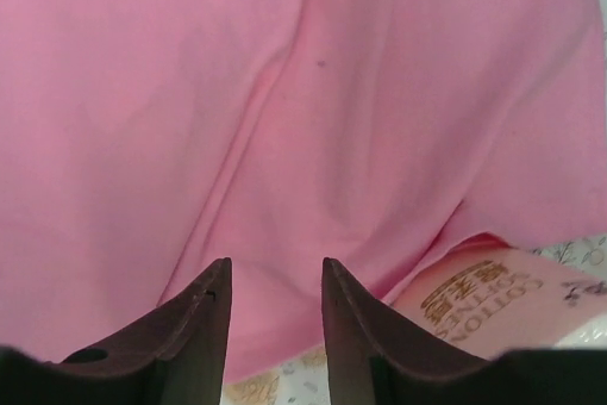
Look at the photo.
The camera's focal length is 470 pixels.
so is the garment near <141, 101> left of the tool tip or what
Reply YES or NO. YES
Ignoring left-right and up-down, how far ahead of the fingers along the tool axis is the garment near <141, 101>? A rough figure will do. Close to 10 centimetres.
